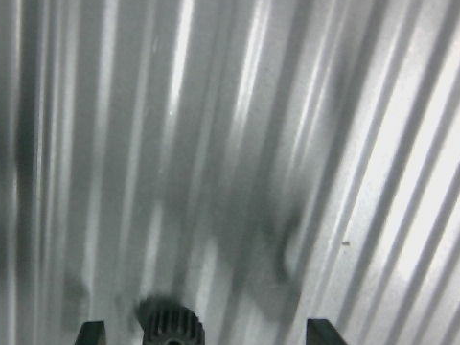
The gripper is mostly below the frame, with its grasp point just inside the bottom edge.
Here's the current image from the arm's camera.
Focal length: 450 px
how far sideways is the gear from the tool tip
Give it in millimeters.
11 millimeters left
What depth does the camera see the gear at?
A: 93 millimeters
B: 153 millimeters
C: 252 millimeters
B: 153 millimeters
